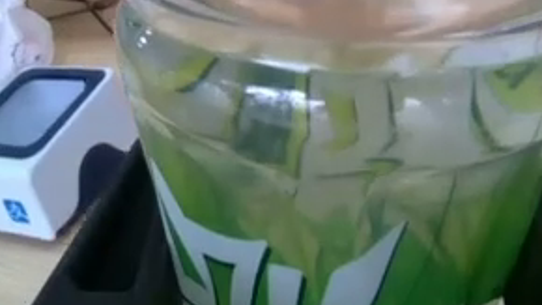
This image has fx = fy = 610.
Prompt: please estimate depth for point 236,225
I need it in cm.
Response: 8.0 cm.

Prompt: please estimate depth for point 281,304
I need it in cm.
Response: 8.5 cm.

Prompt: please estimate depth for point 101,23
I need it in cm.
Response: 70.1 cm.

